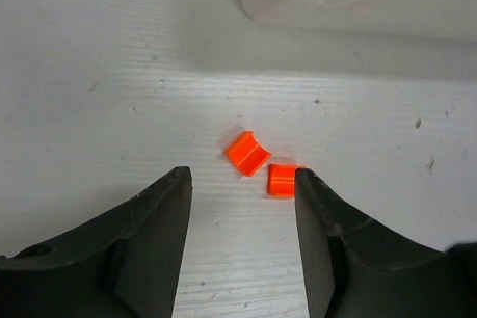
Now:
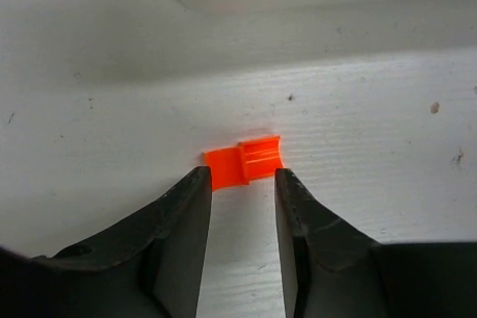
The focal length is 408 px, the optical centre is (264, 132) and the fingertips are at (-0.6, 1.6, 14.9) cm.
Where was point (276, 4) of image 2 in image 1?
[317, 25]
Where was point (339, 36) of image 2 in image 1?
[355, 57]
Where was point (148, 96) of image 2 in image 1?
[208, 84]
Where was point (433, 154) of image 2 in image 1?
[413, 159]
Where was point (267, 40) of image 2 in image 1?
[303, 52]
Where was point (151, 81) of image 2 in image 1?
[212, 72]
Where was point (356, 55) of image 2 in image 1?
[366, 74]
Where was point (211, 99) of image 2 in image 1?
[257, 93]
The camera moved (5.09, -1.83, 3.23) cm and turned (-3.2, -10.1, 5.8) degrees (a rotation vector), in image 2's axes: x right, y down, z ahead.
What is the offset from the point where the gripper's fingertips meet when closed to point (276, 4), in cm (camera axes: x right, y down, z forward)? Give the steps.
In image 1: (317, 25)
Lens distortion: small
Corrected for the turn = (317, 25) rotated by (3.2, 10.1, -5.8) degrees = (381, -13)
Parallax in x = 381 - 276 = 105 px
Pixels from centre = 381 - 264 = 117 px
Depth = (focal length * move right - pixels from centre * move ahead) / parallax = (408 * 5.09 - 117 * 3.23) / 105 = (2076.72 - 377.91) / 105 = 1698.81 / 105 = 16.2 cm
Right of the camera = (x - centre x) * depth / focal length = (276 - 264) * 16.2 / 408 = 0.5 cm
Down from the camera = (y - centre y) * depth / focal length = (4 - 132) * 16.2 / 408 = -5.1 cm
From the fingertips = (right, down, depth) - fingertips = (0.5, -5.1, 16.2) - (-0.6, 1.6, 14.9) = (1.1, -6.7, 1.3) cm
Between the fingers? no
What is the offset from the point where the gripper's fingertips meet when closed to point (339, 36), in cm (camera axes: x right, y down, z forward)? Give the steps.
In image 1: (355, 57)
Lens distortion: small
Corrected for the turn = (355, 57) rotated by (3.2, 10.1, -5.8) degrees = (426, 15)
Parallax in x = 426 - 339 = 87 px
Pixels from centre = 426 - 264 = 162 px
Depth = (focal length * move right - pixels from centre * move ahead) / parallax = (408 * 5.09 - 162 * 3.23) / 87 = (2076.72 - 523.26) / 87 = 1553.46 / 87 = 17.9 cm
Right of the camera = (x - centre x) * depth / focal length = (339 - 264) * 17.9 / 408 = 3.3 cm
Down from the camera = (y - centre y) * depth / focal length = (36 - 132) * 17.9 / 408 = -4.2 cm
From the fingertips = (right, down, depth) - fingertips = (3.3, -4.2, 17.9) - (-0.6, 1.6, 14.9) = (3.9, -5.8, 3.0) cm
Between the fingers? no
